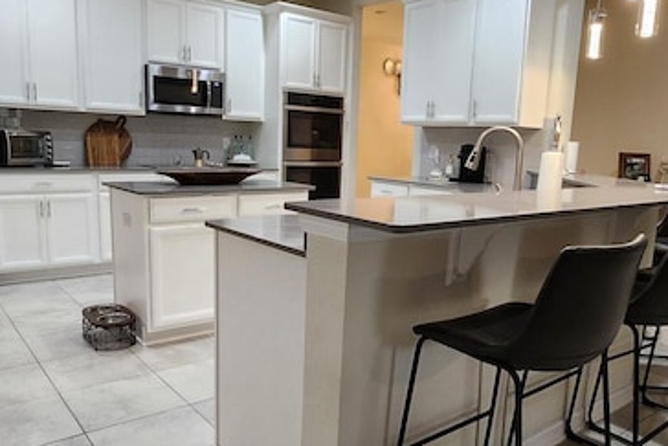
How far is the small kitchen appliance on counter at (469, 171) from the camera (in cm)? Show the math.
Endpoints: (471, 143), (471, 183)
Real span: about 35.5 cm
Span in the image = 183 - 143 = 40 px
Focal length: about 560 px
Depth = focal length * real span / span in the image = 560 * 35.5 / 40 = 497.0 cm
